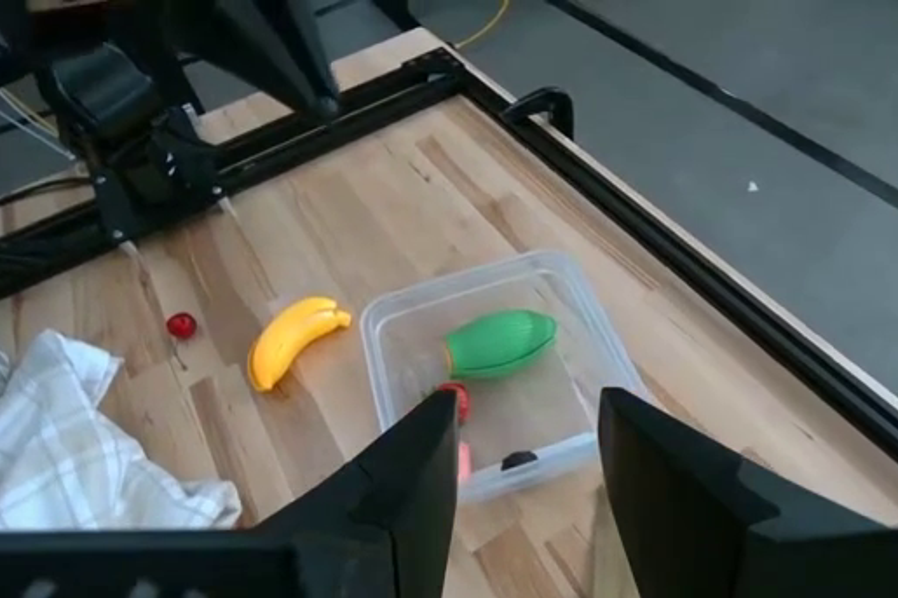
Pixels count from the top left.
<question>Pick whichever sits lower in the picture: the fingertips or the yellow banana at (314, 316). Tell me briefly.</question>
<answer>The fingertips are lower in the picture.</answer>
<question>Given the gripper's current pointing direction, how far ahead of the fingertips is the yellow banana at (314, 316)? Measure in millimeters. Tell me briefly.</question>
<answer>Approx. 356 mm.</answer>
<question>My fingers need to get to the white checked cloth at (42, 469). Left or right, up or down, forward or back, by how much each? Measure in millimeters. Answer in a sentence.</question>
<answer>Head 296 mm to the left, 166 mm down and 207 mm forward.</answer>
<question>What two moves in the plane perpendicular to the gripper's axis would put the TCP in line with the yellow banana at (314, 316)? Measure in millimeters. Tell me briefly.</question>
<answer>You'd move 154 mm to the left and 116 mm down.</answer>
